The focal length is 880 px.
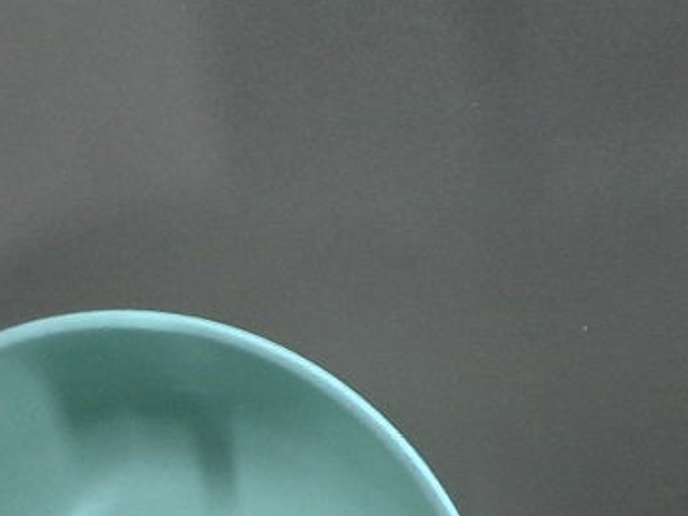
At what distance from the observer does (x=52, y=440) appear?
0.656 feet

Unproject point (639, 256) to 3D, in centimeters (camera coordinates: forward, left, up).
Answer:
(20.3, -6.9, 0.0)

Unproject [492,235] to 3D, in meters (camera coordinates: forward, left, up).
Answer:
(0.208, -0.035, 0.005)

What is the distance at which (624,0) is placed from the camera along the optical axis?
8.01 inches

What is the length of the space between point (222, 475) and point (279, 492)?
0.046 feet

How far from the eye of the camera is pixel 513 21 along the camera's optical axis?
20.7 cm

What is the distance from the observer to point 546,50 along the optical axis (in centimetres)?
20.6

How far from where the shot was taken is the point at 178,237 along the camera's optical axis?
0.22m

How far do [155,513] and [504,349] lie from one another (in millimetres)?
90

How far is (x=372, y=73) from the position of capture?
0.21 metres

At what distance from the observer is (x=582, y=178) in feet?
0.67

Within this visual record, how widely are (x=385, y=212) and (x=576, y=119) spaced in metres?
0.05

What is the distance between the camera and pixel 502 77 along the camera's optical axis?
0.21 metres

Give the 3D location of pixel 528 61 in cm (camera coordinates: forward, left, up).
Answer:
(20.6, -4.4, 4.7)

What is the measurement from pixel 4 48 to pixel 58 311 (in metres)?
0.07

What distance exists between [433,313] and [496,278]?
0.02 metres

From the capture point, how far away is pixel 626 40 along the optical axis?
20.4 centimetres

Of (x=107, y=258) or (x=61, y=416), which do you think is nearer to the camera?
(x=61, y=416)

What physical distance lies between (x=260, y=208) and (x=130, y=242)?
0.109 feet
